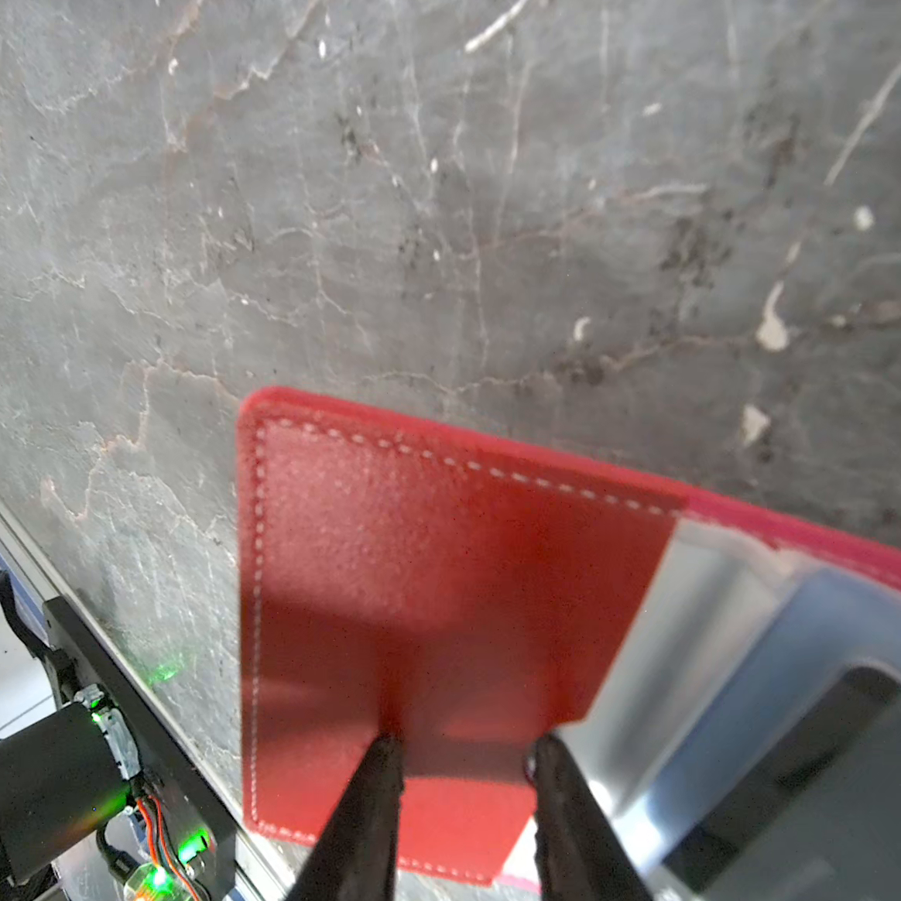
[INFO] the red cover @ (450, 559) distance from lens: 7.6 cm
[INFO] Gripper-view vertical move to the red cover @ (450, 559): up
